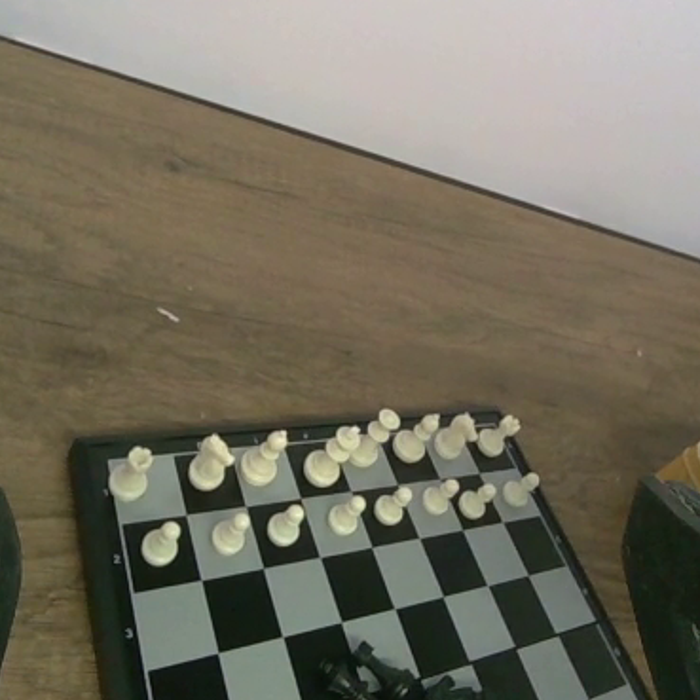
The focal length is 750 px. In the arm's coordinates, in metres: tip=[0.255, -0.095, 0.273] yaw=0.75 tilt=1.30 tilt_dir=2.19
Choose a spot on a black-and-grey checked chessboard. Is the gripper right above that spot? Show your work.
Black-and-grey checked chessboard: at (486, 602)
Where the gripper would land: below the image
Error right in the image ≈ 0.207 m
Error up in the image ≈ 0.122 m
Image right, in the arm's axes = (cos(yaw), sin(yaw)) = (cos(0.75), sin(0.75)) = (0.732, 0.682)
Image up, in the arm's axes = (-sin(yaw), cos(yaw)) = (-0.682, 0.732)
Move = error right · image right + error up · image up = 0.207 · (0.732, 0.682) + 0.122 · (-0.682, 0.732) = (0.068, 0.230) m
Goal = tip + move = (0.255, -0.095) + (0.068, 0.230) = (0.323, 0.135) m
Length of the move = √(0.068² + 0.230²) = 0.240 m
Lined up (within 0.02 m)? 0.240 ≥ 0.02, so no
